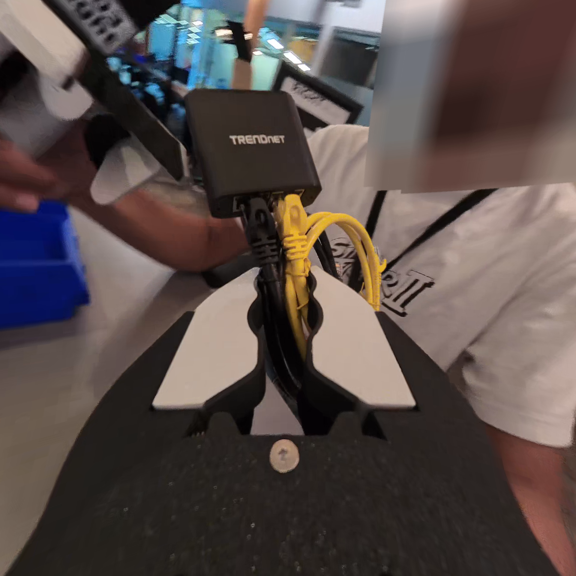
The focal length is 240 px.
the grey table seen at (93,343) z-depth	31.3 centimetres.
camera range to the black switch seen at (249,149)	10.4 centimetres.
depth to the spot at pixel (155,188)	235.5 centimetres.
